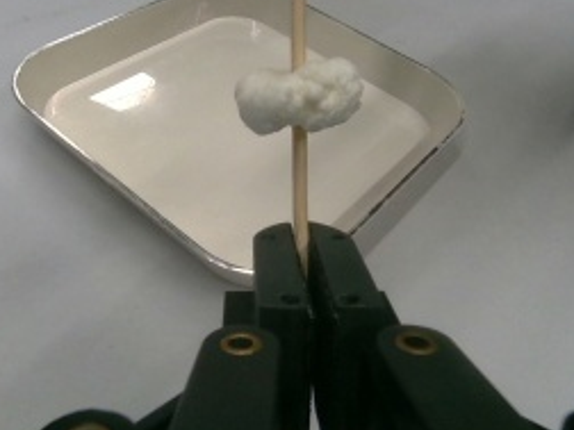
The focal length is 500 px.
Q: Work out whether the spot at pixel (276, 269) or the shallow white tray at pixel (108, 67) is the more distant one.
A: The shallow white tray at pixel (108, 67).
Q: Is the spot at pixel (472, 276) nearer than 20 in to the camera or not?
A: Yes
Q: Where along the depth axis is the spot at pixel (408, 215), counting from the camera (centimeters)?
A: 20.2 cm, roughly.
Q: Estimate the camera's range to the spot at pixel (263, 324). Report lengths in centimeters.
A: I'd say 7.4 cm.
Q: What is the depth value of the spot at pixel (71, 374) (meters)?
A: It's about 0.136 m away.
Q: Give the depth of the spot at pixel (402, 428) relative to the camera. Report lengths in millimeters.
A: Somewhere near 58 mm.
